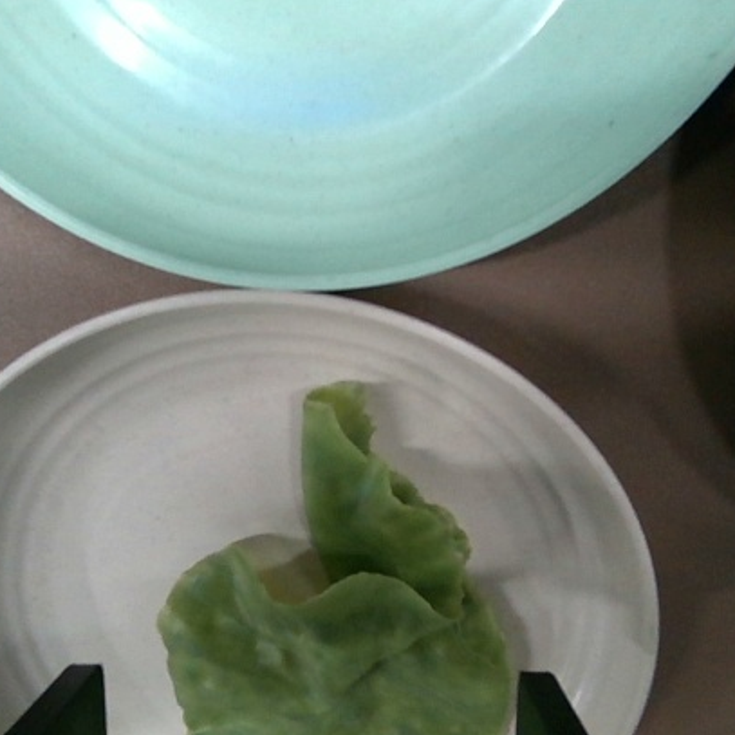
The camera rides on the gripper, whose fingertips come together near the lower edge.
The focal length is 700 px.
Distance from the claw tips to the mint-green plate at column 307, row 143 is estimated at 5.0in.
